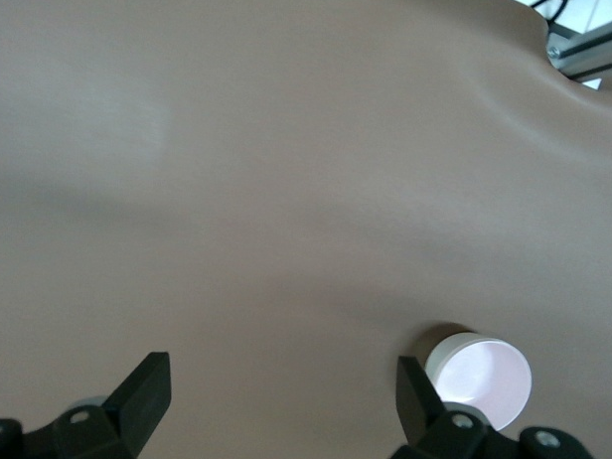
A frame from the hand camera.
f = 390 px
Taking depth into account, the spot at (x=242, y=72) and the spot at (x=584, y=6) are 393 millimeters apart.
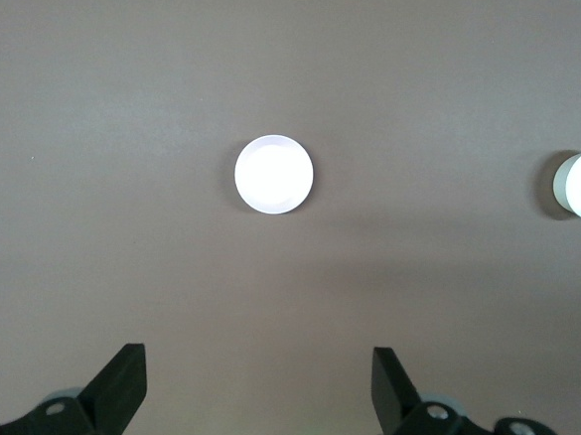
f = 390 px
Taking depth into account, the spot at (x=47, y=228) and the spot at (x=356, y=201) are 513 millimeters apart.
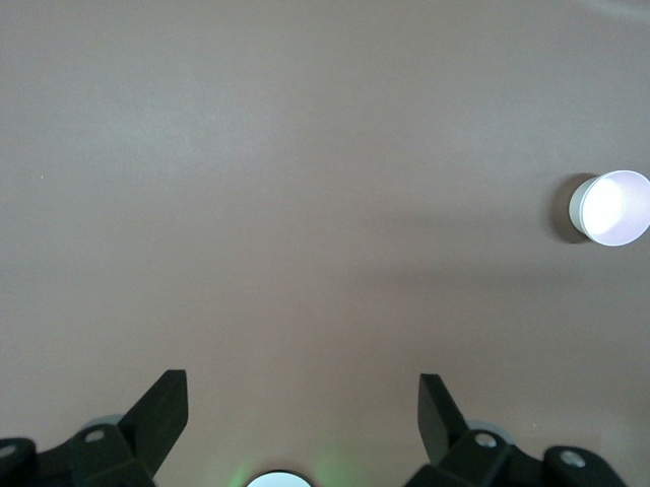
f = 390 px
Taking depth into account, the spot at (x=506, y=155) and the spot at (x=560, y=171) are 97 millimeters apart.
